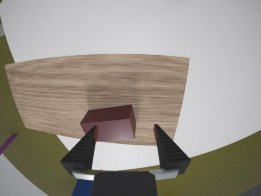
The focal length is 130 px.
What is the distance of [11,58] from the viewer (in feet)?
3.586

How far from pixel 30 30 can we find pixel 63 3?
102 mm

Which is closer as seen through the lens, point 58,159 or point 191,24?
point 191,24

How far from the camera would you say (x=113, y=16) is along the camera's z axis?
0.198 m

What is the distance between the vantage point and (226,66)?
0.703 ft

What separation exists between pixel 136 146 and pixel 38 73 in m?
0.302

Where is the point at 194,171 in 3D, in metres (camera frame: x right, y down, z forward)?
(0.976, 1.113, 1.661)

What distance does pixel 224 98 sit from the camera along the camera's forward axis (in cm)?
24.5

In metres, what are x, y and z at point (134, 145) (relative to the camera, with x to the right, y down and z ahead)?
(0.010, 0.120, 0.327)

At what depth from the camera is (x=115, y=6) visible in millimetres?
189

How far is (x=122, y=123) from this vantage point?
23.4cm

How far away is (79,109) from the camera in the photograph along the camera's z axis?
0.955 feet

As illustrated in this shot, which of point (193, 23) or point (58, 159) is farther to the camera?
point (58, 159)

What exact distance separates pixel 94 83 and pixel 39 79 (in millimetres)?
147

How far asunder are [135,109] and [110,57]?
0.117 metres

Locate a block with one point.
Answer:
(111, 123)

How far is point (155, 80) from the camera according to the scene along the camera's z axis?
24.4 centimetres

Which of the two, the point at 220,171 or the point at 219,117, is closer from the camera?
the point at 219,117
